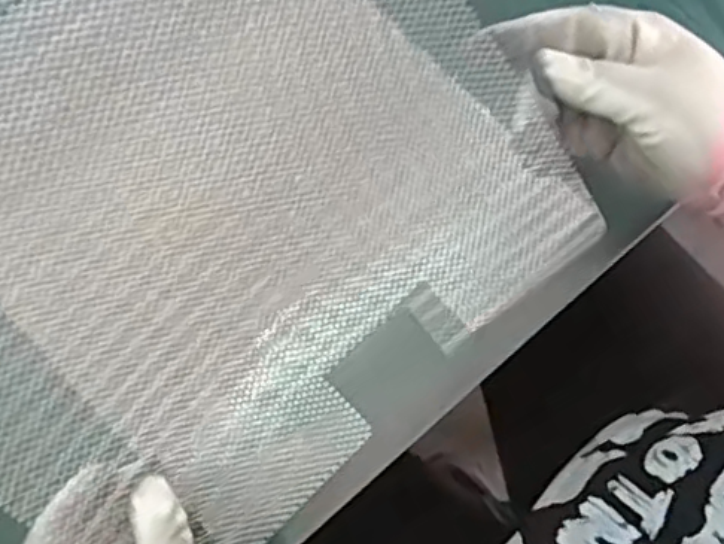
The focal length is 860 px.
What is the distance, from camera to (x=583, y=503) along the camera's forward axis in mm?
344

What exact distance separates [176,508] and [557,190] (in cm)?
22.1

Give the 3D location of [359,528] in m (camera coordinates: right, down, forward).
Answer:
(0.001, 0.213, 0.727)

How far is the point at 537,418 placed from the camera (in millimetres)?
698

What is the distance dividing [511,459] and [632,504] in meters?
0.385

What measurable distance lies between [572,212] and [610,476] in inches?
4.85

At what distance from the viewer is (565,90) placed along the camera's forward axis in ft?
1.232

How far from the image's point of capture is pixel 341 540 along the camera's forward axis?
2.367 ft

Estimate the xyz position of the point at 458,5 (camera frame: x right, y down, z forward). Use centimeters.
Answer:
(4.1, -11.0, 35.2)

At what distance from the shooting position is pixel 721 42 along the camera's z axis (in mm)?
867

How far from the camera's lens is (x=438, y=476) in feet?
2.948

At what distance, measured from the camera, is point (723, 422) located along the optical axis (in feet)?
1.070

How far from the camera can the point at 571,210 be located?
399 millimetres

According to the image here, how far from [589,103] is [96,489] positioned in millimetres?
269

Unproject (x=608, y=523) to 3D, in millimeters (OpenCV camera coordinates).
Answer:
(97, 98, 329)

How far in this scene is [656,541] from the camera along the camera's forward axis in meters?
0.312
